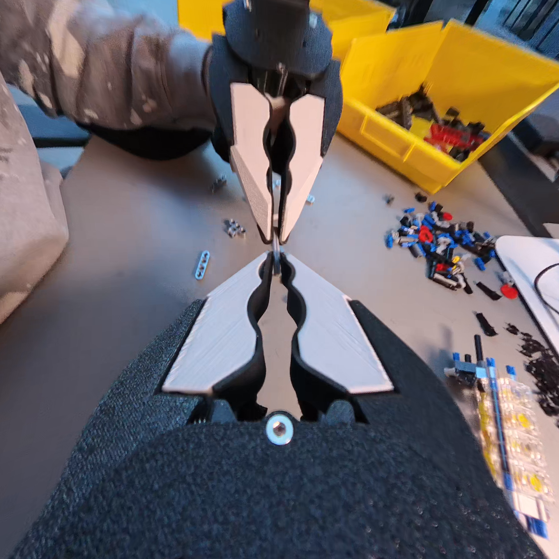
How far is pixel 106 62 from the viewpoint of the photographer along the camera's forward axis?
0.25m

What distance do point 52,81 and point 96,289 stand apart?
259mm

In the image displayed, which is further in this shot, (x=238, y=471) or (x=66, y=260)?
(x=66, y=260)

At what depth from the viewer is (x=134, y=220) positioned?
0.812ft

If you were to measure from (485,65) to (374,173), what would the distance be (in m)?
0.31

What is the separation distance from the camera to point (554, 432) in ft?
0.62

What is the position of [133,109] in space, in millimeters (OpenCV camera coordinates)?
(-178, -206, 285)

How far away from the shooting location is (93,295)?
0.20 metres

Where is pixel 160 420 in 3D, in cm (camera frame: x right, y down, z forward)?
(-2.9, 3.4, 5.7)

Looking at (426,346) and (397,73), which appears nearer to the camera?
(426,346)

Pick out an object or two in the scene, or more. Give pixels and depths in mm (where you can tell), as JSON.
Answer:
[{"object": "grey beam", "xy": [202, 264], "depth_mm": 226}, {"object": "axle", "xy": [276, 252]}]

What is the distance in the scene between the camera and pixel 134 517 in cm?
4.0

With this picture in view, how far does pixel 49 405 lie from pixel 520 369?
0.38 metres

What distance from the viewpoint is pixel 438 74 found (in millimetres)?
448

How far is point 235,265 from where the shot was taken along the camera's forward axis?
0.23m

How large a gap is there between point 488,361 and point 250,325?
200 mm

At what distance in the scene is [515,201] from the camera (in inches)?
13.58
